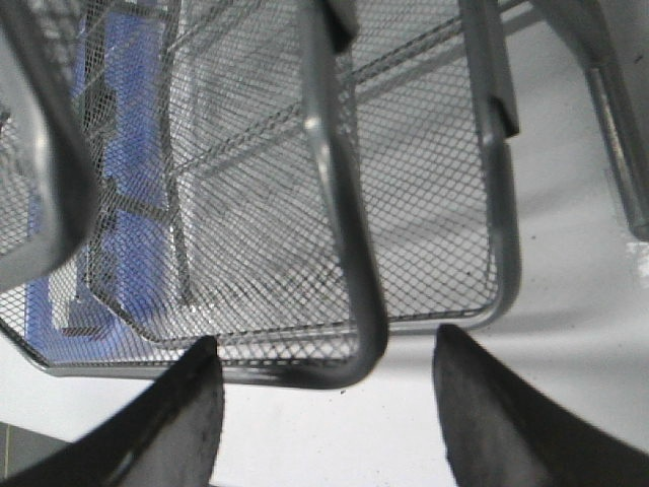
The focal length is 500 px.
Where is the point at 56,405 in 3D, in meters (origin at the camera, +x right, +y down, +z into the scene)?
(-0.273, 0.178, 0.518)

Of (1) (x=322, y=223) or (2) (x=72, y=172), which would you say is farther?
(1) (x=322, y=223)

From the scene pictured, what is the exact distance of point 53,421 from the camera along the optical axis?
1.710 feet

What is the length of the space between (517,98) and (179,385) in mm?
167

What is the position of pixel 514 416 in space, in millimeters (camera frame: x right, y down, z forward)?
(29, 28, 75)

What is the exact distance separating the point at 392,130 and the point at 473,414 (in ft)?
0.54

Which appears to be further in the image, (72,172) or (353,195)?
(353,195)

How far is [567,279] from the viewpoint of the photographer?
6.95 inches

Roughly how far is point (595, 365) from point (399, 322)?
0.07m

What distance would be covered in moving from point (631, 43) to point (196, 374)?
6.84 inches

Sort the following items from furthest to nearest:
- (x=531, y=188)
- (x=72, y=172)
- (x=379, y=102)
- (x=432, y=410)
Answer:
(x=379, y=102)
(x=432, y=410)
(x=531, y=188)
(x=72, y=172)

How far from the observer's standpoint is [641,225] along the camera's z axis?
0.512 feet

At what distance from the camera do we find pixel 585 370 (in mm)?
170

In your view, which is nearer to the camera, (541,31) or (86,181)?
(86,181)

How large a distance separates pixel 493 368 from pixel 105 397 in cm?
43.1

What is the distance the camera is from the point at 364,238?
85mm

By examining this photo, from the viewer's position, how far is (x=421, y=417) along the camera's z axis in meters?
0.21

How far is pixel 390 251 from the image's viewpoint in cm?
23.3

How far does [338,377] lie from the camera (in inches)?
4.23

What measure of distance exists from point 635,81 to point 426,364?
0.13 meters

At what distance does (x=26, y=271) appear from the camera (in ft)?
0.27

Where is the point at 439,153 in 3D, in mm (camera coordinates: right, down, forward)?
(51, -33, 214)

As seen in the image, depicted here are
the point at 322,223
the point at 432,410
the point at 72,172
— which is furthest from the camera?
the point at 322,223
